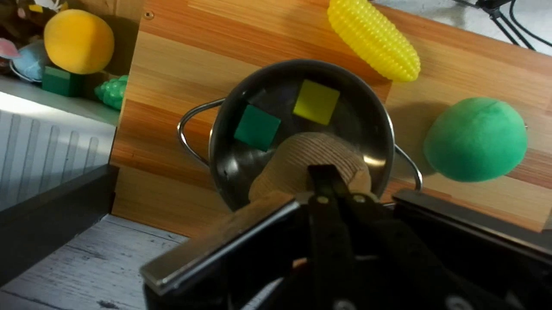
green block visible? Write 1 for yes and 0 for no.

1

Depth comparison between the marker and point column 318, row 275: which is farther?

No marker in view, so I can't say.

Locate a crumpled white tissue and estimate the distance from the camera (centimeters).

I'd need a view that shows the crumpled white tissue, and this one doesn't.

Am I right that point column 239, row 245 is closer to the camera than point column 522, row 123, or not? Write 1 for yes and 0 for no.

1

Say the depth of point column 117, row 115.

35.3 cm

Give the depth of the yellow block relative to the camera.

23.3 cm

